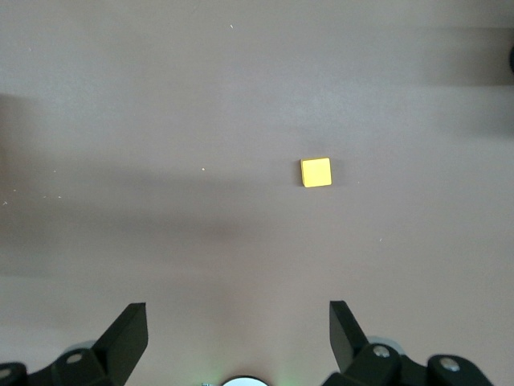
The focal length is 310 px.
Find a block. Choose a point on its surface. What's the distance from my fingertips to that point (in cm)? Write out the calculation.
Where the fingertips would meet: at (238, 307), depth: about 16.4 cm
Block: at (316, 171), depth: about 57.0 cm
Forward = object depth - fingertip depth = 57.0 - 16.4 = 40.6 cm
Right of the fingertips: about 11.7 cm
Down from the fingertips: about -10.1 cm
Straight-line distance = sqrt(forward^2 + right^2 + down^2) = sqrt(40.6^2 + 11.7^2 + (-10.1)^2) = 43.4 cm
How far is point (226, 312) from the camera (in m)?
0.690
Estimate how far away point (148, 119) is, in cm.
61.7
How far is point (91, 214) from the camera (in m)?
0.662
